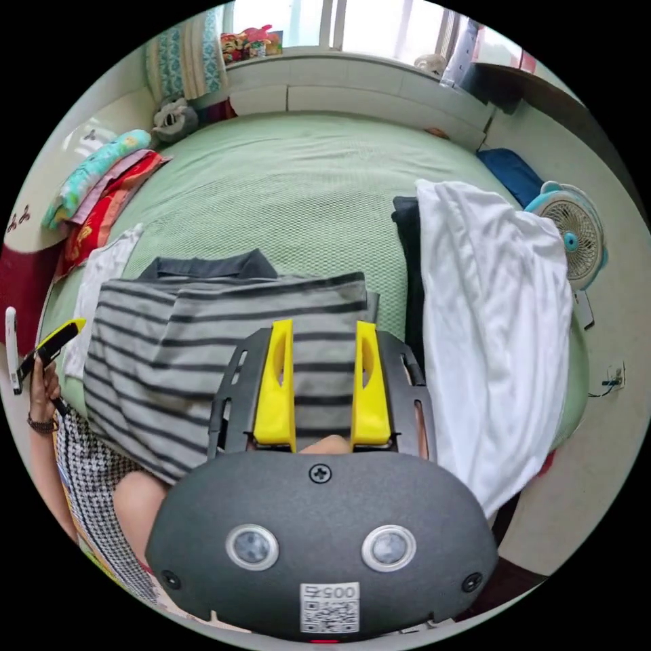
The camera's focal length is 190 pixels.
<question>Depth reading at point (449, 424)?</question>
<answer>~9.6 cm</answer>
<question>Given point (455, 274) and point (288, 196), return the one closer to the camera.</question>
<answer>Point (455, 274)</answer>
<question>Pick the nearer of point (297, 282) and point (401, 417).</question>
<answer>Point (401, 417)</answer>
<question>Tell which is farther away: point (438, 384) or point (441, 453).</question>
<answer>Point (438, 384)</answer>
